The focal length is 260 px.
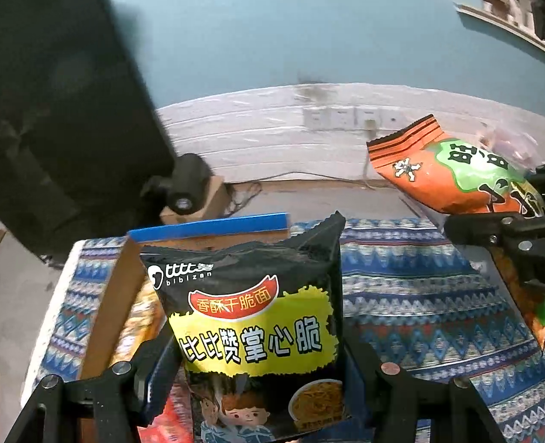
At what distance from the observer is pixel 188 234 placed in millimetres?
321

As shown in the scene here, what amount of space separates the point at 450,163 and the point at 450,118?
833 millimetres

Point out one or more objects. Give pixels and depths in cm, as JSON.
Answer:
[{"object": "open cardboard box", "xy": [115, 302], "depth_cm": 27.5}, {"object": "patterned cloth", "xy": [406, 297], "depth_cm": 30.8}, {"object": "black noodle-snack packet", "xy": [256, 336], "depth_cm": 8.4}]

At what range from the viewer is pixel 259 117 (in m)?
0.832

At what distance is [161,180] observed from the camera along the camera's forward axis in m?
0.834

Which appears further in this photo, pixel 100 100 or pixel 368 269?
pixel 100 100

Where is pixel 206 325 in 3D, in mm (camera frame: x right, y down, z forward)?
(-23, 36, 84)

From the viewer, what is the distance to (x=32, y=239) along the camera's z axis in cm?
55.0

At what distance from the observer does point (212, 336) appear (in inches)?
3.29

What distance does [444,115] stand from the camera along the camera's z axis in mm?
697

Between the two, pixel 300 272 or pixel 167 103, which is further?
pixel 167 103

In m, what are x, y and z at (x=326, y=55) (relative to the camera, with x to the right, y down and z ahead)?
(0.163, -0.486, 0.645)

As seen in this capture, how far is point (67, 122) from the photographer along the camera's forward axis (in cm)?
45.9

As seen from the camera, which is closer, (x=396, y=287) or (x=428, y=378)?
(x=428, y=378)

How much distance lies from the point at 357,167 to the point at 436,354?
774mm

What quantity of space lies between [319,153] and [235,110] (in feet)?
1.078

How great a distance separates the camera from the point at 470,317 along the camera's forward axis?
276 millimetres

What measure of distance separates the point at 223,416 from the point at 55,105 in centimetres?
68.2
